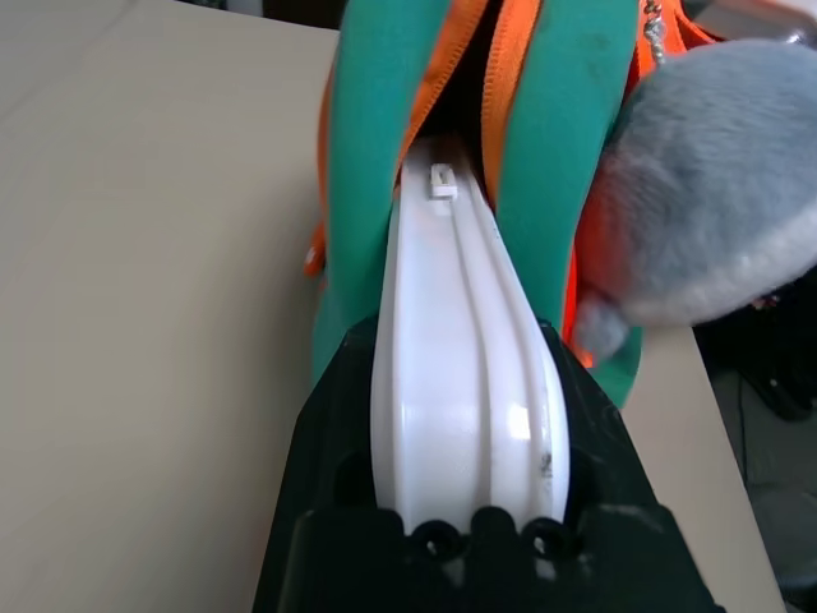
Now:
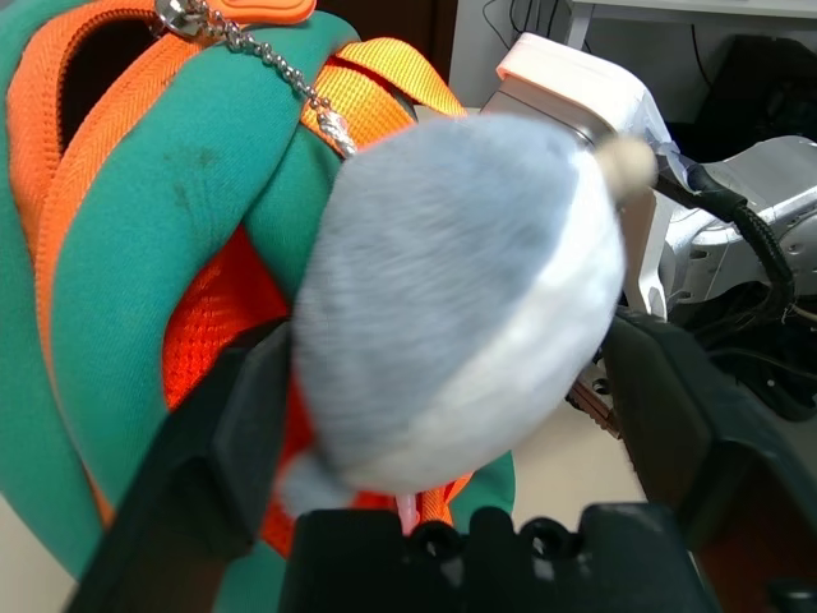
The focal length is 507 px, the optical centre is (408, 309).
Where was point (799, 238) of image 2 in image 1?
out of view
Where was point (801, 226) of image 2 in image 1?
out of view
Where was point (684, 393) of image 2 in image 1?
on the gripper
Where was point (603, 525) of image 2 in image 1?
on the gripper
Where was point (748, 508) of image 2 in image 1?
on the gripper
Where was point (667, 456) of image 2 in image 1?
on the gripper
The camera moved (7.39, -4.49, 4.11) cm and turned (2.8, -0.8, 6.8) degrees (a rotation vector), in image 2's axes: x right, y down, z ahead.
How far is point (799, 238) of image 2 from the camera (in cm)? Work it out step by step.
Match in image 1: out of view, so can't triangulate
Depth by eye: about 20.6 cm
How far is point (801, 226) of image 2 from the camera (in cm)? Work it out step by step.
Match in image 1: out of view, so can't triangulate
Depth by eye: about 20.5 cm
